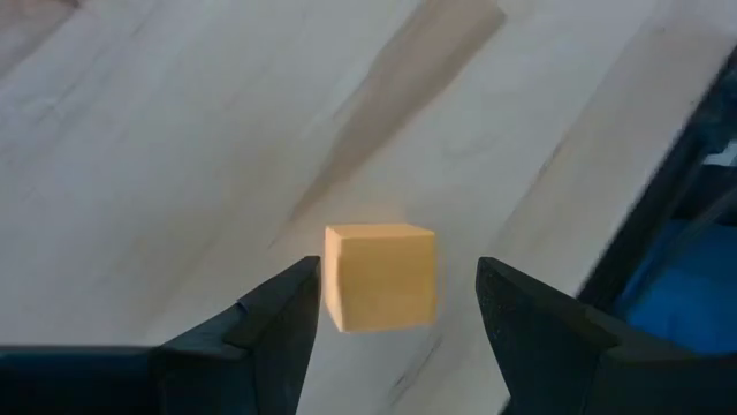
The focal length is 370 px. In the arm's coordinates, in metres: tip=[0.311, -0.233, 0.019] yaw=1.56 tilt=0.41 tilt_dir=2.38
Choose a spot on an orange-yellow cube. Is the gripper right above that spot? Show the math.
Orange-yellow cube: pixel (380, 277)
Where the gripper would land: (405, 275)
Gap right in the picture: about -0.007 m
Gap up in the picture: about 0.000 m
Picture right, in the arm's axes = (cos(yaw), sin(yaw)) = (cos(1.56), sin(1.56)) = (0.011, 1.000)
Picture up, in the arm's axes = (-sin(yaw), cos(yaw)) = (-1.000, 0.011)
Move = gap right * picture right + gap up * picture up = -0.007 * (0.011, 1.000) + 0.000 * (-1.000, 0.011) = (0.000, -0.007) m
Target = tip + move = (0.311, -0.233) + (0.000, -0.007) = (0.311, -0.240) m
Distance to move = sqrt(0.000^2 + (-0.007)^2) = 0.007 m
Lined up (within 0.02 m)? 0.007 < 0.02, so yes
